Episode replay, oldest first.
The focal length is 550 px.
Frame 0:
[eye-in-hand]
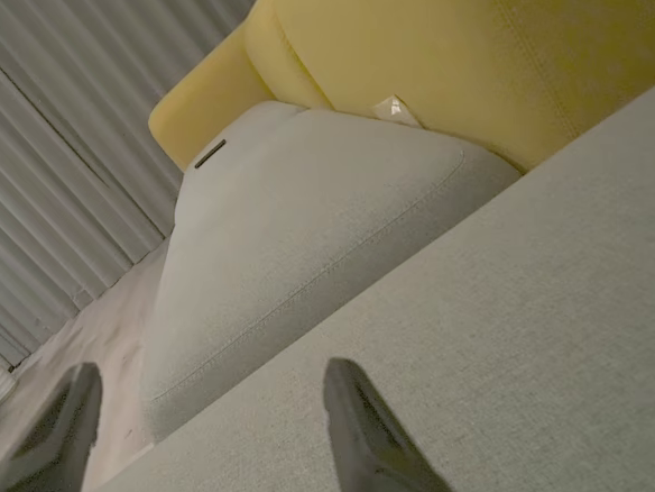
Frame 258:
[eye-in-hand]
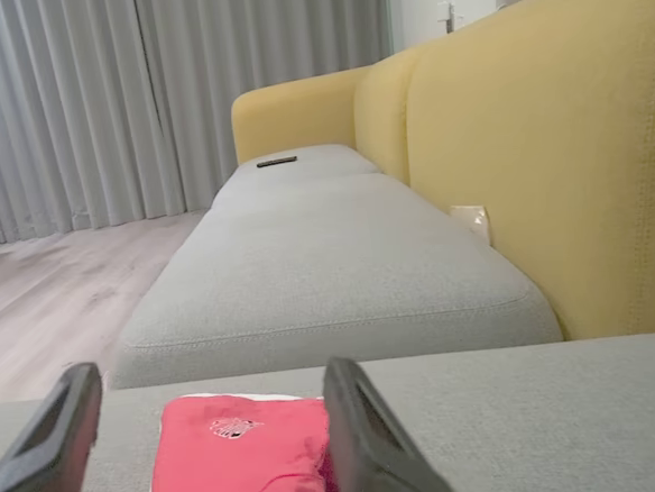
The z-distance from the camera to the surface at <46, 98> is 3.65 m.
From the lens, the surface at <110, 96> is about 3.68 m away.
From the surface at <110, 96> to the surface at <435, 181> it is 2.99 m.
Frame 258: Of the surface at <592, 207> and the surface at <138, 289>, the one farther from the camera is the surface at <138, 289>.
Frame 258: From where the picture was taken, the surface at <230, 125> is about 3.79 m away.
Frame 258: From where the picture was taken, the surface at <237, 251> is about 0.91 m away.
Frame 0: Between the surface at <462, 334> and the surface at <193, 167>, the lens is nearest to the surface at <462, 334>.
